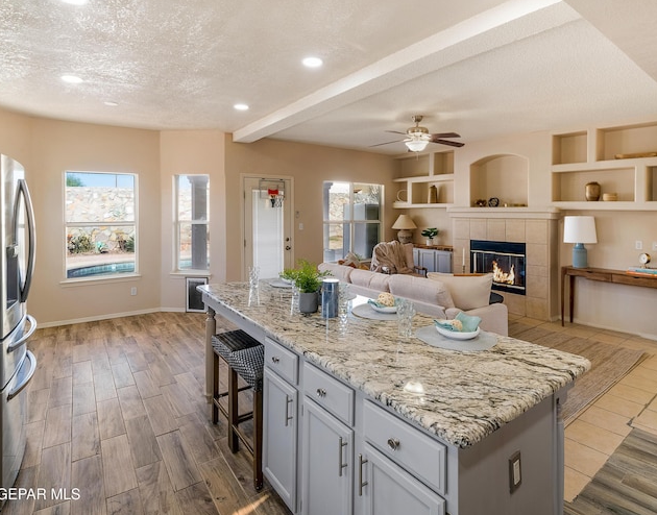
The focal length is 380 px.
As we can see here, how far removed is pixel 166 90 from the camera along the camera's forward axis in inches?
155

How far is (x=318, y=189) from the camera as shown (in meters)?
7.06

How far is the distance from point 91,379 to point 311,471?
113 inches

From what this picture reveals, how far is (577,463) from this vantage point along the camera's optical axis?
95.1 inches

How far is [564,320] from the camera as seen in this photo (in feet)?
19.1

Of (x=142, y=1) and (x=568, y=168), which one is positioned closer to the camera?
(x=142, y=1)

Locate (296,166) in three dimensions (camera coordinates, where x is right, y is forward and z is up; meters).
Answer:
(-0.56, 6.74, 1.61)

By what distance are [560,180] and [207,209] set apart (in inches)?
218

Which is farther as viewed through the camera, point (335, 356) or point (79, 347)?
point (79, 347)

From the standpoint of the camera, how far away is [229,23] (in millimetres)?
2575

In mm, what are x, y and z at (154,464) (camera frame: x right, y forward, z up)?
(-1083, 2386, -1290)

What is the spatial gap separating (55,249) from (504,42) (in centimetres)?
581

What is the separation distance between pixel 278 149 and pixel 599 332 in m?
5.54

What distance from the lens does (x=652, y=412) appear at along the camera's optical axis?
3.05 metres

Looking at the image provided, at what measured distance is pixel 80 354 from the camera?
424 centimetres

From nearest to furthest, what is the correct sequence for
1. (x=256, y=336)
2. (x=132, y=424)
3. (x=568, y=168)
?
(x=256, y=336) < (x=132, y=424) < (x=568, y=168)

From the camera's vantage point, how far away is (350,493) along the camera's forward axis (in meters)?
1.47

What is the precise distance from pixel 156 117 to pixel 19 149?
1732 millimetres

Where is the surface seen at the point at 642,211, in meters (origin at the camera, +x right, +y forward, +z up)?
(4.15, 5.04, 0.61)

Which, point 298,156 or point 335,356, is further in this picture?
point 298,156

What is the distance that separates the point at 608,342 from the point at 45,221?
297 inches

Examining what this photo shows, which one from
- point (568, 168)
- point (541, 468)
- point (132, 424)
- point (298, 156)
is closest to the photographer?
point (541, 468)

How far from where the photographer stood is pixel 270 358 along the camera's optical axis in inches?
79.0
